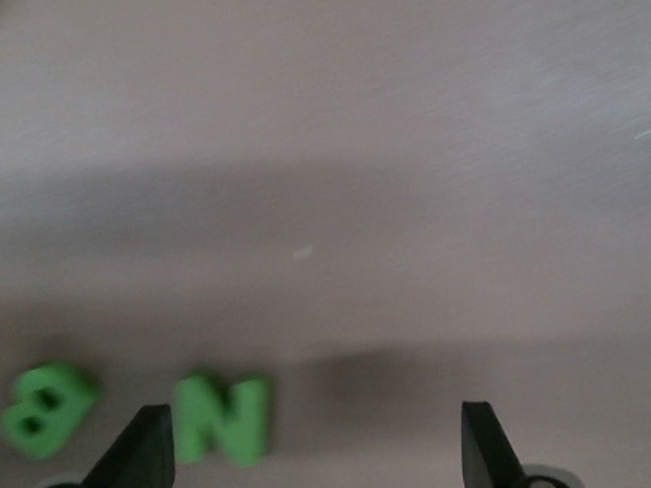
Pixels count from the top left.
Euclidean distance, fingertips → the small green letter at [57, 394] in cm?
=> 11cm
